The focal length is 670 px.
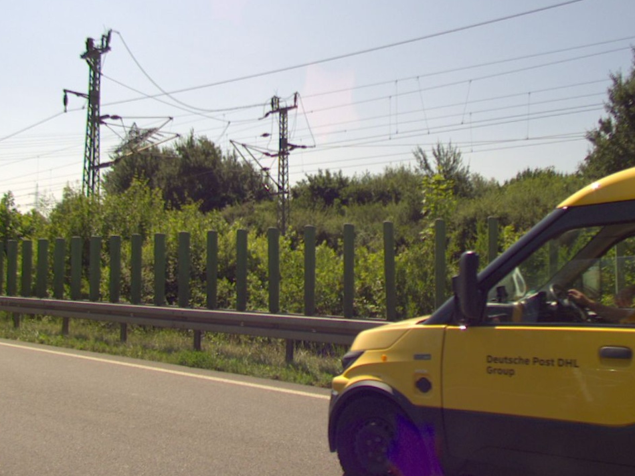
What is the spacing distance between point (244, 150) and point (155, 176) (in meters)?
34.1

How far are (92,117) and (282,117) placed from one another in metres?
13.0

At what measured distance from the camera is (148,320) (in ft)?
35.2

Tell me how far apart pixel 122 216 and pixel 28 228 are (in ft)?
21.7

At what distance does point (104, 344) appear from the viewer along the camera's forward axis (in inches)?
447

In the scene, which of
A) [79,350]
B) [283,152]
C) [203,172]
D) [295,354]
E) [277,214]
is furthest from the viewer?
[203,172]

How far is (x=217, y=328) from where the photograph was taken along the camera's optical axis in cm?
968

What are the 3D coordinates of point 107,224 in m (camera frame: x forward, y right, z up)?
(18.35, -5.86, 0.36)

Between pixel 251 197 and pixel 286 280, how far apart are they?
46718 millimetres

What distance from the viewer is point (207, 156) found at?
6168cm

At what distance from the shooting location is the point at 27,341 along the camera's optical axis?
12.3m

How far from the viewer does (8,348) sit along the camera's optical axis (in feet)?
36.8

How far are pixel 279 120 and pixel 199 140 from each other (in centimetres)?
2551

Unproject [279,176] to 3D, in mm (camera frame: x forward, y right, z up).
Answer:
(39427, -2295, 3575)

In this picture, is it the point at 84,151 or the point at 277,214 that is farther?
the point at 277,214

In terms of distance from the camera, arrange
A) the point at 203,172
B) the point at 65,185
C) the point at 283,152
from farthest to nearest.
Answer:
the point at 203,172 > the point at 283,152 > the point at 65,185

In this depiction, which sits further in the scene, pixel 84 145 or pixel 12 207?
pixel 84 145

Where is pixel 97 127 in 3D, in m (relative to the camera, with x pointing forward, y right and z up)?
(29.39, -9.83, 4.79)

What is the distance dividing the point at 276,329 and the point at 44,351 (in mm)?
4543

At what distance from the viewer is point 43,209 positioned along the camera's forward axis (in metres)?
21.6

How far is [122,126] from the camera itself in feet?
98.4

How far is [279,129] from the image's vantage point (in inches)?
1558

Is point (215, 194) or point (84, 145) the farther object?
point (215, 194)
